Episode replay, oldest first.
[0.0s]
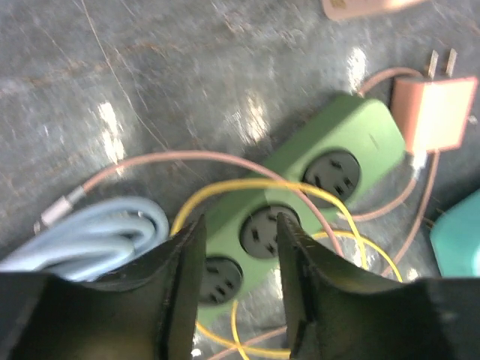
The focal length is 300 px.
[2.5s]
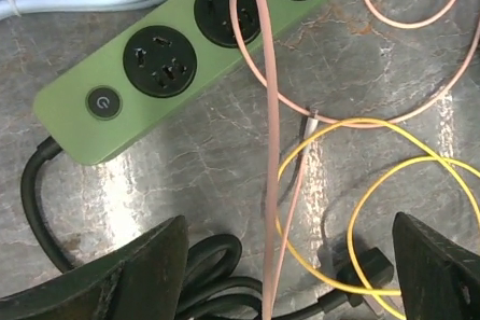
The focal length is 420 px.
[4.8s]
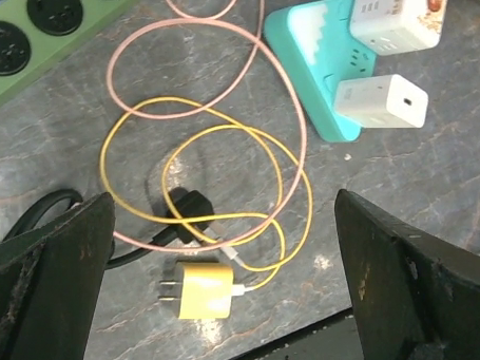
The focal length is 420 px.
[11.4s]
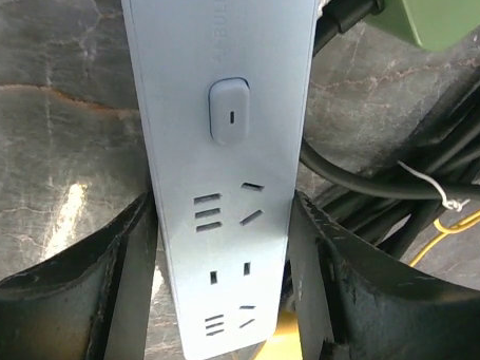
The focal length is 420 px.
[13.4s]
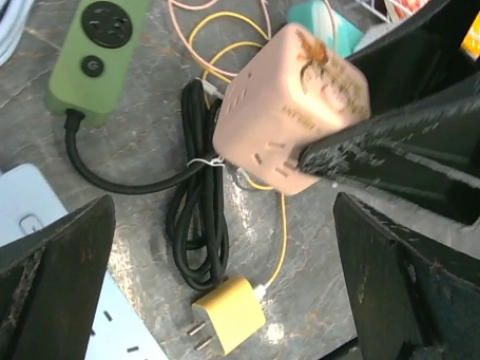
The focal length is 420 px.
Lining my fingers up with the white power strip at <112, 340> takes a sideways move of seventy-two millimetres to the left.
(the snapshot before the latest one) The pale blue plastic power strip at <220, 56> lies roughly sixty-eight millimetres from the fingertips.
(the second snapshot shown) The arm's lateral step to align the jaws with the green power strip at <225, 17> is thirty-four millimetres to the left.
